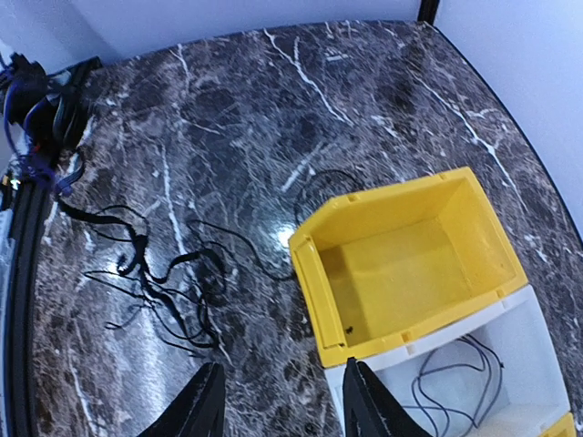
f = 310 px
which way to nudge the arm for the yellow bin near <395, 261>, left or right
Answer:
right
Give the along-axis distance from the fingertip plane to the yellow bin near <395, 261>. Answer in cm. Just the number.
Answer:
18.6
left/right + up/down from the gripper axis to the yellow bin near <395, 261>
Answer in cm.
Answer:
11.1 to the right, 7.8 down
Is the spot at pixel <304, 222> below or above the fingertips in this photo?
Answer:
above
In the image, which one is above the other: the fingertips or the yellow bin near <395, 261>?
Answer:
the yellow bin near <395, 261>
